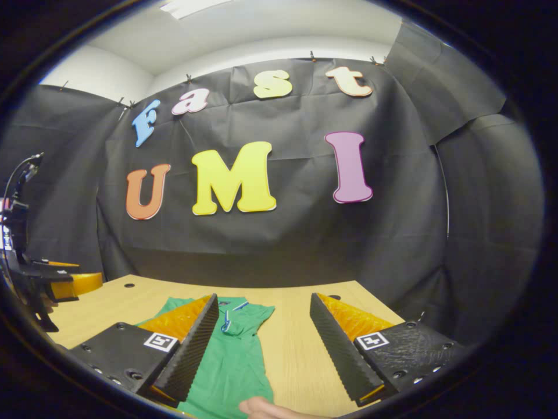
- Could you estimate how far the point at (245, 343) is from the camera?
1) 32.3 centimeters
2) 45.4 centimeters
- 1
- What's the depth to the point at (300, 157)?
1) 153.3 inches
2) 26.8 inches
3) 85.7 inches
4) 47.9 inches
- 2
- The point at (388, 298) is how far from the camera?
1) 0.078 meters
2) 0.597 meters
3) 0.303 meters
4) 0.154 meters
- 2
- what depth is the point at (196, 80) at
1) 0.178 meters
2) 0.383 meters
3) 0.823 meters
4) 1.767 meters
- 3
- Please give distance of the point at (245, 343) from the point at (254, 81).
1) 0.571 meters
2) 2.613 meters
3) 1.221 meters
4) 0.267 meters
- 3
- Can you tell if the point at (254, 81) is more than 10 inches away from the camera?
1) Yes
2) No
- 1
